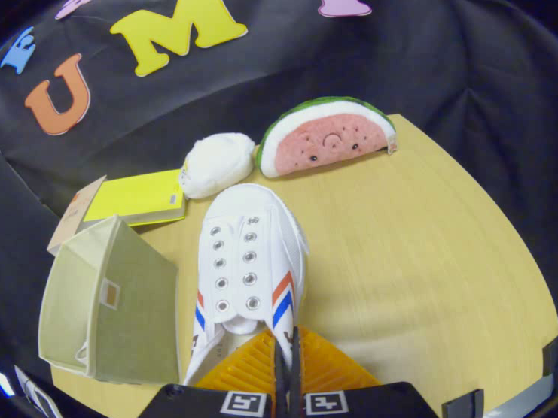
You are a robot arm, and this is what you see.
(1) Is the distance from the camera to the flat yellow booklet near (137,198) greater than the distance to the storage box near (111,305)?
Solution: yes
(2) How far is the point at (169,75) from me, looking through this camera? Answer in centimetres.
Solution: 54.8 cm
(3) I'm checking: the round fluffy white ball near (216,164) further than 120 cm from the camera?
Solution: no
(4) What depth would a depth sensor at the camera report for the table near (425,252)? Answer in centimetres.
Solution: 30.7 cm
(5) So which is further, the point at (319,213) or the point at (252,53)?
Solution: the point at (252,53)
(6) Please determine how far apart the watermelon-slice plush near (327,137) and the storage box near (111,305) are. Answer in centimetres.
Solution: 47.7 cm
(7) What's the straight distance from the point at (169,75) over to the table near (425,252)? Answer in centimetres.
Solution: 78.8 cm
(8) Which one is more in the foreground, the point at (407,198) or the point at (370,138)?
Solution: the point at (407,198)
